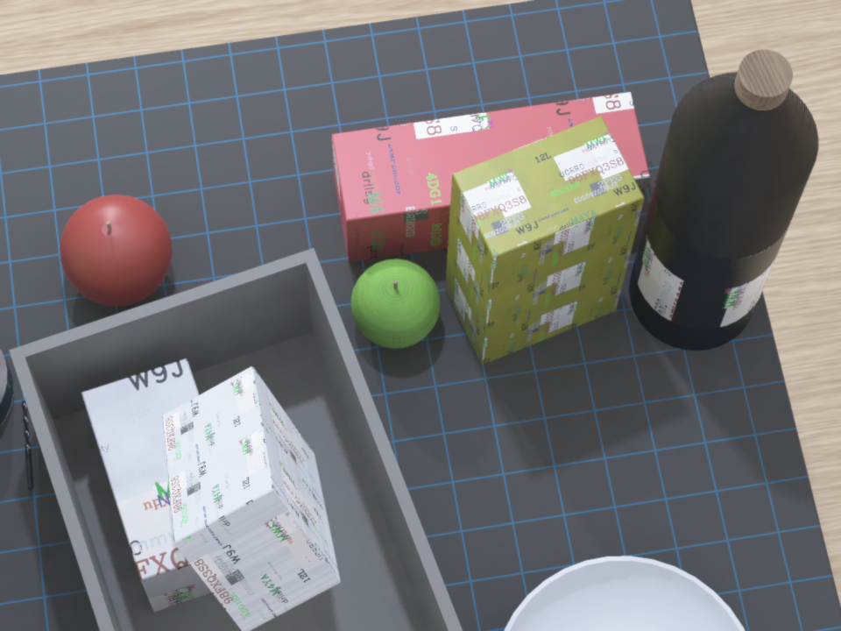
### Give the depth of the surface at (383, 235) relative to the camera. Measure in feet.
4.7

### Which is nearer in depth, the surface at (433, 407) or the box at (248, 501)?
box at (248, 501)

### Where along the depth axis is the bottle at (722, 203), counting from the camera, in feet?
4.1

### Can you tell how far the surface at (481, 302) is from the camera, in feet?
4.5

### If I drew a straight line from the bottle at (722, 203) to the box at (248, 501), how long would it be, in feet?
1.1

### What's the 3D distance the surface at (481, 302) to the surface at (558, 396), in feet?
0.4

